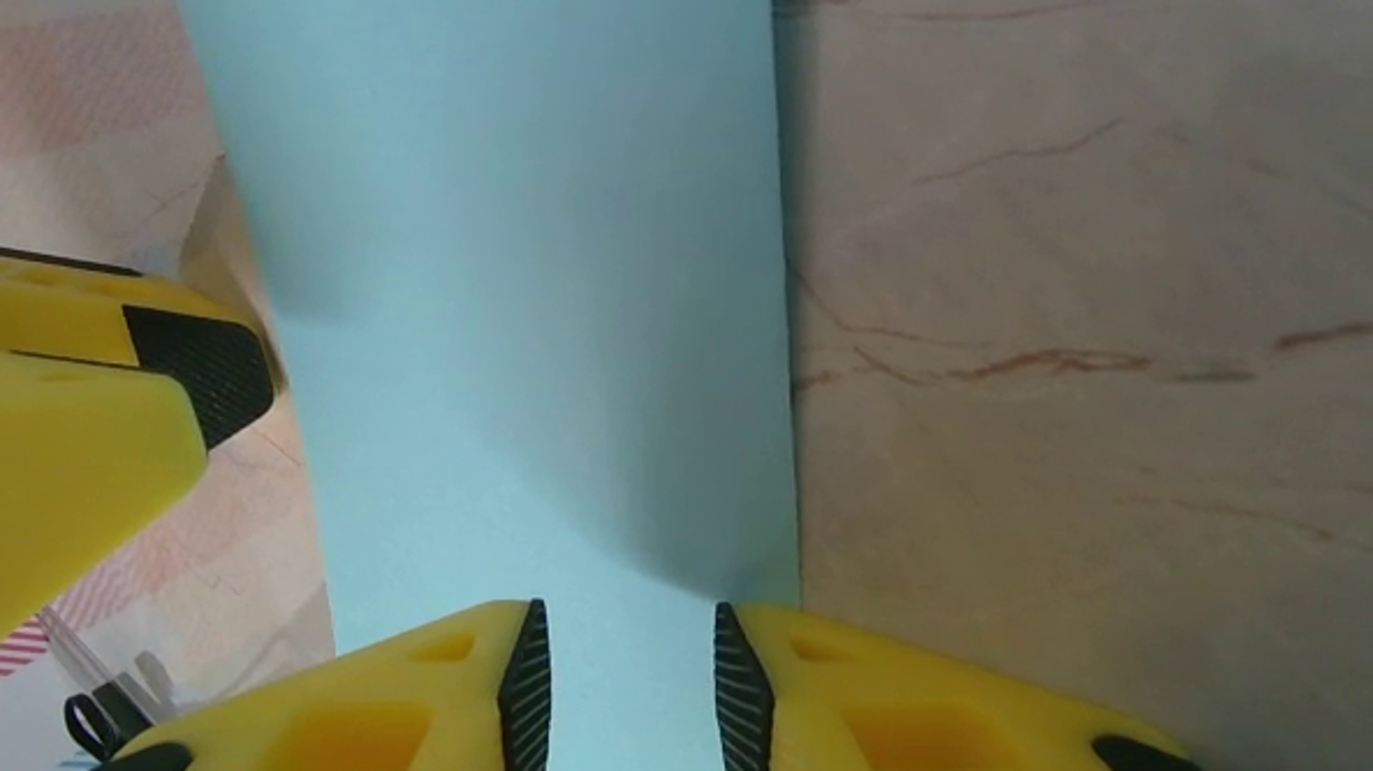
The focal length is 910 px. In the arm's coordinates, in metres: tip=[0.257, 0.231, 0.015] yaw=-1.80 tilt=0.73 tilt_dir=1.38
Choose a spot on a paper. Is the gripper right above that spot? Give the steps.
Paper: at (494, 91)
Spot straight below the gripper: (679, 605)
Error right in the image ≈ -0.022 m
Error up in the image ≈ 0.052 m
Image right, in the arm's axes = (cos(yaw), sin(yaw)) = (cos(-1.80), sin(-1.80)) = (-0.227, -0.974)
Image up, in the arm's axes = (-sin(yaw), cos(yaw)) = (0.974, -0.227)
Move = error right × image right + error up × image up = -0.022 × (-0.227, -0.974) + 0.052 × (0.974, -0.227) = (0.056, 0.010) m
New position = tip + move = (0.257, 0.231) + (0.056, 0.010) = (0.313, 0.241) m
Distance to move = √(0.056² + 0.010²) = 0.057 m
Lined up (within 0.02 m)? 0.057 ≥ 0.02, so no
